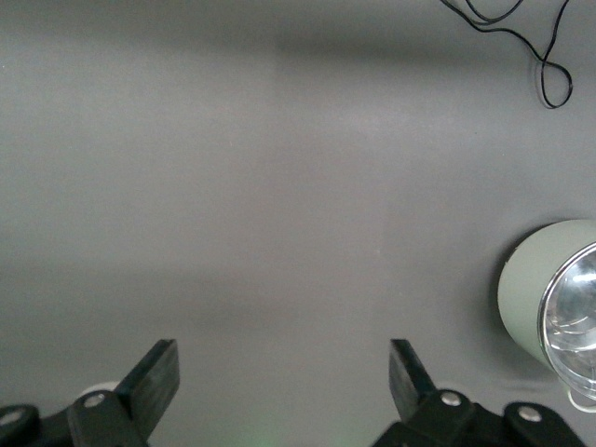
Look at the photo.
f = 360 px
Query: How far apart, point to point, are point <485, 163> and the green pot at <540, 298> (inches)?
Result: 9.0
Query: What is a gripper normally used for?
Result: It is normally used for grasping and holding objects.
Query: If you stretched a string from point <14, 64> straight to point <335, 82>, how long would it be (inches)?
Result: 21.3
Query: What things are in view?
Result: A pale round container with a clear, shiny front, a thin black cord and two black gripper fingers are in view on a plain grey surface.
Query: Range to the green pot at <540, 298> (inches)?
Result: 20.0
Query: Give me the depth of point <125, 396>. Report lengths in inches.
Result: 4.5
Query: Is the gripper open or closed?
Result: It is open.
